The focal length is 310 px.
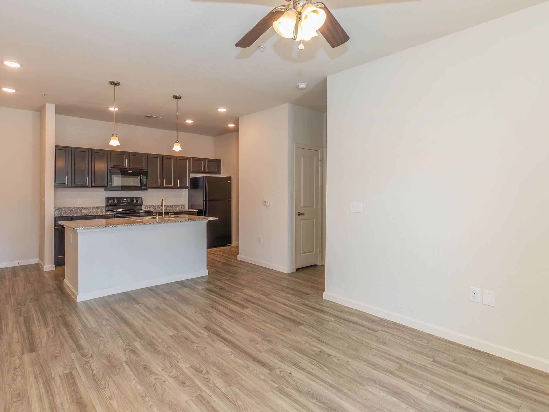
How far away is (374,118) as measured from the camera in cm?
317

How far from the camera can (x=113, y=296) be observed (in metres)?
3.71

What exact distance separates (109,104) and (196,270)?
2.93 metres

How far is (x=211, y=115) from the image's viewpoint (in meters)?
5.44

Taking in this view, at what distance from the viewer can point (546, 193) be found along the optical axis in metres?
2.24

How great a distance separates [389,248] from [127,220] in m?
3.25

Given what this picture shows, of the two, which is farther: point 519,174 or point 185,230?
point 185,230

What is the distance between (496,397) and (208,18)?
331 cm

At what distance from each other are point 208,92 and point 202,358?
3.29m

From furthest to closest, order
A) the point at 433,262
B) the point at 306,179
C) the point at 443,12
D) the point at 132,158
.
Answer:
the point at 132,158 → the point at 306,179 → the point at 433,262 → the point at 443,12

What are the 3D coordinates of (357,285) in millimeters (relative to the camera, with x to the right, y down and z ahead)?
(897, 860, 3363)

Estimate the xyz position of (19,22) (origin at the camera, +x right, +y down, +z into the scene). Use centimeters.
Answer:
(-206, -148, 247)

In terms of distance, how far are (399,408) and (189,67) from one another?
3519 mm

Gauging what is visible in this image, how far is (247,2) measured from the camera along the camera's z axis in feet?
7.30

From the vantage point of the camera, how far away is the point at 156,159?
6347 mm

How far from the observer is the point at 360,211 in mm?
3307

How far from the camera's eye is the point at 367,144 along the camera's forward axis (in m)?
3.23

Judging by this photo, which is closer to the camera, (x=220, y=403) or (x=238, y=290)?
(x=220, y=403)

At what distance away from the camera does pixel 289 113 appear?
472 centimetres

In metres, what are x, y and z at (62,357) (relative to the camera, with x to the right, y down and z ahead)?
(-1.60, 1.15, 2.32)

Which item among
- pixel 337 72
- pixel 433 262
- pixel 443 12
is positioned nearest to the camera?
pixel 443 12

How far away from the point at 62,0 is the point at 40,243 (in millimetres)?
4410

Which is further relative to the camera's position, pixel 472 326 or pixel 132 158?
pixel 132 158
